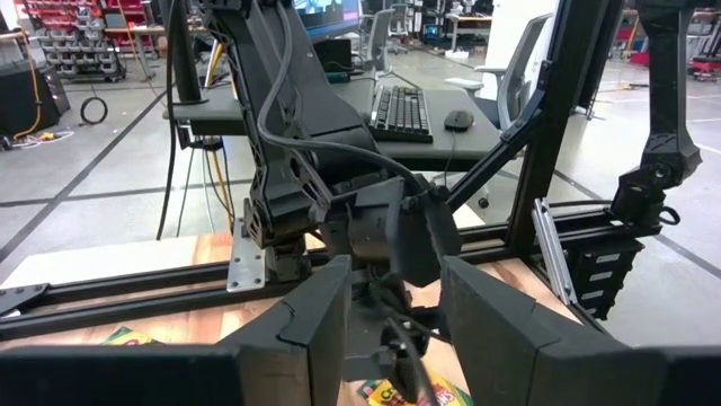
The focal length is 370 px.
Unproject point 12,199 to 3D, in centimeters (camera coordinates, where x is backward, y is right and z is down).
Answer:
(-236.5, -229.7, -4.8)

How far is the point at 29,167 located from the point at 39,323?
10.602 feet

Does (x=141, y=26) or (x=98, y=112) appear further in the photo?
(x=141, y=26)

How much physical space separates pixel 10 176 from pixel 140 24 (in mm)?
3126

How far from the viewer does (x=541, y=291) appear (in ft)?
1.684

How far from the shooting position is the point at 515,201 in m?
0.542

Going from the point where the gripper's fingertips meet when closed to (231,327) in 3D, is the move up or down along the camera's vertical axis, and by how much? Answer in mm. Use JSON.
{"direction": "down", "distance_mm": 133}

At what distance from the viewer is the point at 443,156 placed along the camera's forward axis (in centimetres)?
80.2

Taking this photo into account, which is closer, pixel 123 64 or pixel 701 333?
pixel 701 333

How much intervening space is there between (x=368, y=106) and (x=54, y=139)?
146.78 inches

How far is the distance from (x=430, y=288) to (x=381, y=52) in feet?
11.557

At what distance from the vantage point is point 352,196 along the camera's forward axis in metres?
0.282

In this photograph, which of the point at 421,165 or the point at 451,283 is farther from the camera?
the point at 421,165

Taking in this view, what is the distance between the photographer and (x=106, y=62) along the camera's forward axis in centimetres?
457.5

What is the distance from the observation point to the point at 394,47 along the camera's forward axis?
5.294m

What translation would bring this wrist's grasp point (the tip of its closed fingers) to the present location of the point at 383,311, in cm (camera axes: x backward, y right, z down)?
(-18.3, 0.6, 6.6)

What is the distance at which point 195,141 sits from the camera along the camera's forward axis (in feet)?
2.969

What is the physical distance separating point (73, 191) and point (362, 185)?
2.939 metres

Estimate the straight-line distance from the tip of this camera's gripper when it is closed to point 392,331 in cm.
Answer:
18.4

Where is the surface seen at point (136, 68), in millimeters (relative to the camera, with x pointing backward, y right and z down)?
(-5191, -3260, -1984)

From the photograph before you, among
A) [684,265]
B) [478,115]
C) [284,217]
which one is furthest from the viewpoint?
[684,265]

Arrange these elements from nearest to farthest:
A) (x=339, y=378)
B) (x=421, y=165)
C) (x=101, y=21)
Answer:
(x=339, y=378)
(x=421, y=165)
(x=101, y=21)

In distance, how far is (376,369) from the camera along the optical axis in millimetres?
270

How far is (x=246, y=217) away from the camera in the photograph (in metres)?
0.479

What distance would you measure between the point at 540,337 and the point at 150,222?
2465 mm

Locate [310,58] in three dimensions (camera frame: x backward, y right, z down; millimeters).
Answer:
(-334, -49, -136)

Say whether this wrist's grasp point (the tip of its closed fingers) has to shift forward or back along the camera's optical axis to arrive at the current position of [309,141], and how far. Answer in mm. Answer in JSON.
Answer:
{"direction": "forward", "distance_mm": 178}
